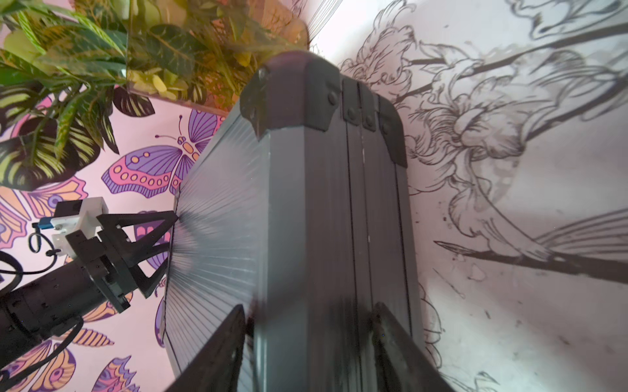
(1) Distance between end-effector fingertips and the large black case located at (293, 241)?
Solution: 3.9 cm
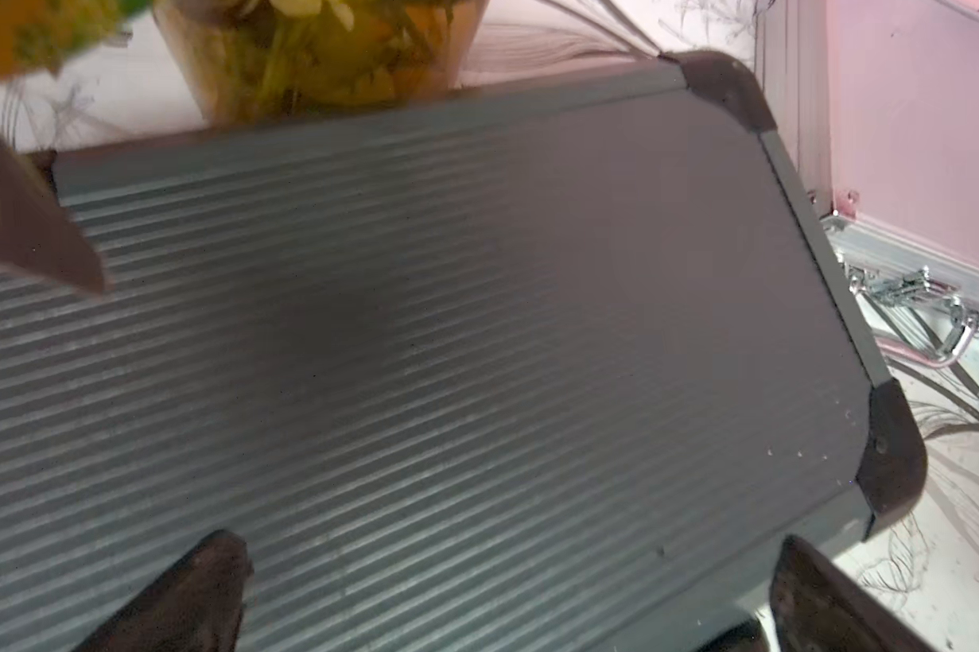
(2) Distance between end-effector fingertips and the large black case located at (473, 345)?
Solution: 9.0 cm
